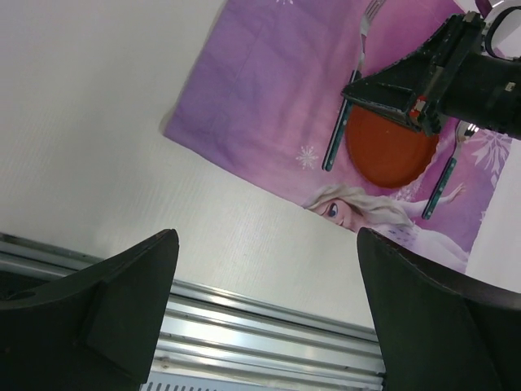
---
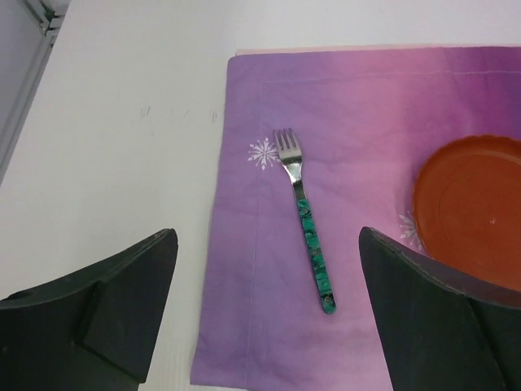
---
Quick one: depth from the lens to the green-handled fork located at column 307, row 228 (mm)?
~324 millimeters
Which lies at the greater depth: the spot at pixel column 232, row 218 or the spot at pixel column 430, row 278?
the spot at pixel column 232, row 218
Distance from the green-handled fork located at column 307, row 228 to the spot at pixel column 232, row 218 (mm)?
~80 millimeters
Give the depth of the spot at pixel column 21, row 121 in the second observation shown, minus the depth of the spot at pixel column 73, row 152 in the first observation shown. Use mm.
92 millimeters
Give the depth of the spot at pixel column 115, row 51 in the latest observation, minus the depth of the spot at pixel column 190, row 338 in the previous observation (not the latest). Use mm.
61 millimeters
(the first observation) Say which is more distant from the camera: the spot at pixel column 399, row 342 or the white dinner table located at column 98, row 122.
the white dinner table located at column 98, row 122
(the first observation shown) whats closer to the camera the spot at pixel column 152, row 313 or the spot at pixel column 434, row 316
the spot at pixel column 434, row 316
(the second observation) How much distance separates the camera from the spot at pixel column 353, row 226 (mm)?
~325 millimeters
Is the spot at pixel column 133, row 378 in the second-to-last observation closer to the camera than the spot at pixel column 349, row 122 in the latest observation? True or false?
true
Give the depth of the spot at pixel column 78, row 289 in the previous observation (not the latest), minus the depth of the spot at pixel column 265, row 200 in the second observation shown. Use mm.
-264 millimeters
